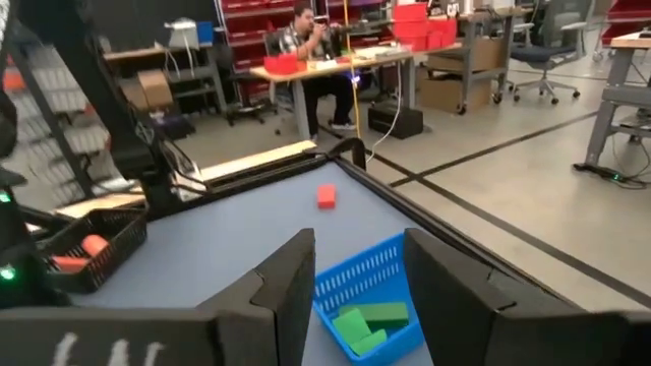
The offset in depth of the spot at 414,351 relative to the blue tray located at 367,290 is -0.07 meters.
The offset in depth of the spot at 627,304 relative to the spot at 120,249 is 0.80 meters.
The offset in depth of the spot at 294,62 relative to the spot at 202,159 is -0.64 meters.
